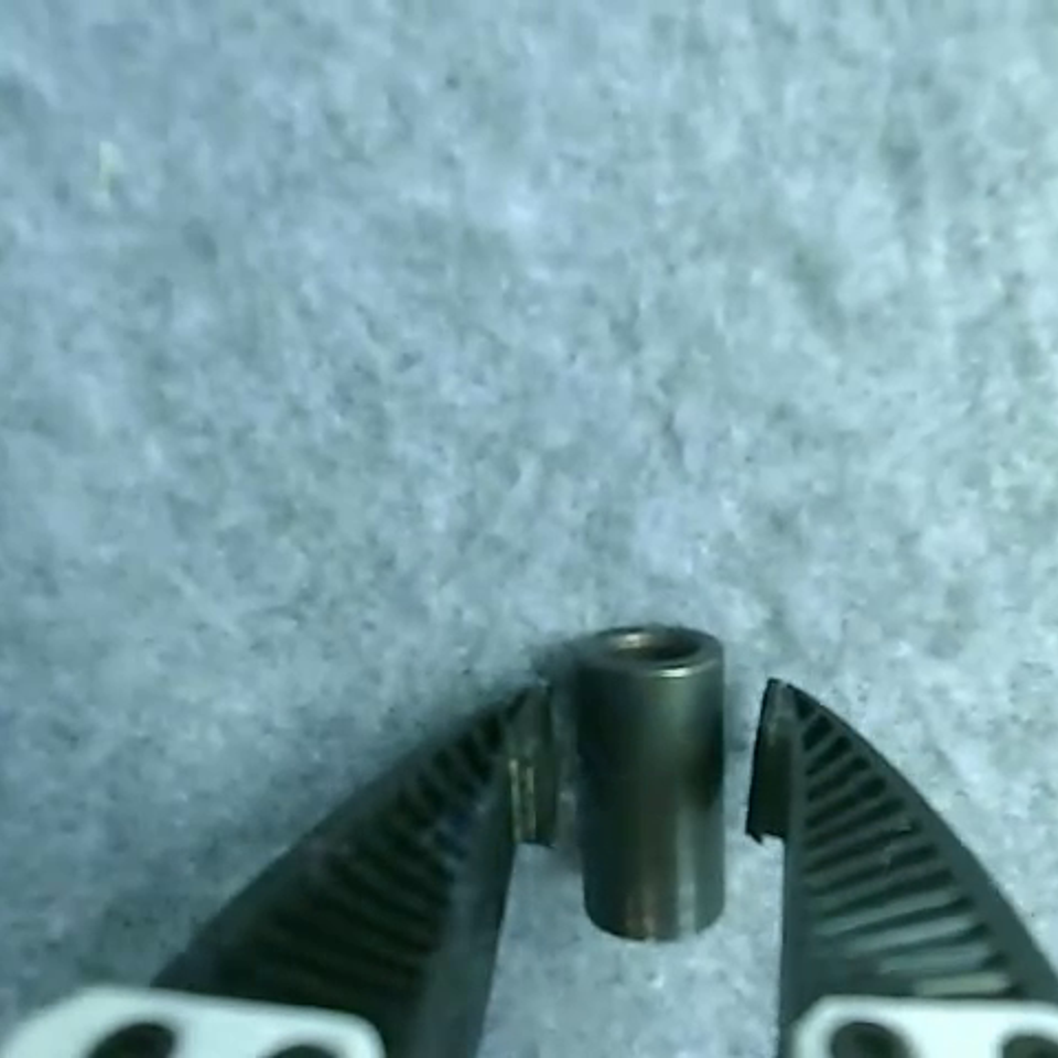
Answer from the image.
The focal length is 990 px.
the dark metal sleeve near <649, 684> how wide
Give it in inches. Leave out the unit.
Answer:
0.6
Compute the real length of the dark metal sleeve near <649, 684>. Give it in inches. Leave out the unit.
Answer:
1.4
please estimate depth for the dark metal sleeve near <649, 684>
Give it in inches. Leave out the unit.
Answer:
4.3
